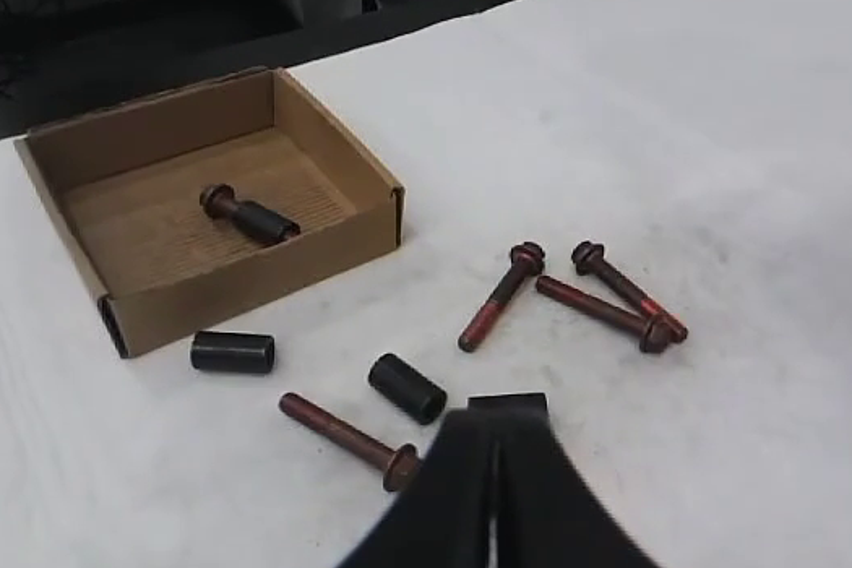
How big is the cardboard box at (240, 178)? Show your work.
True size ≈ 15.3 cm
Opposite edges: (69, 250), (350, 133)
Size in pixels = √((350 − 69)² + (250 − 133)²) = 304 px
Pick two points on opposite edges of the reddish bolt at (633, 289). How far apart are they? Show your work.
True size ≈ 7.0 cm
Opposite edges: (575, 248), (686, 327)
Size in pixels = √((686 − 575)² + (327 − 248)²) = 136 px
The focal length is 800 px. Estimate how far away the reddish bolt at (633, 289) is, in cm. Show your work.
Depth = focal length × true size ÷ size in pixels = 800 × 7.0 ÷ 136 = 41.2 cm
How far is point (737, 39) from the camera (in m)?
0.645
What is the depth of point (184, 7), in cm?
209.3
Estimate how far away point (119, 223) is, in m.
0.441
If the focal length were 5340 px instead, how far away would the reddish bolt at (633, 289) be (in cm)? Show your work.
Depth = focal length × true size ÷ size in pixels = 5340 × 7.0 ÷ 136 = 274.9 cm
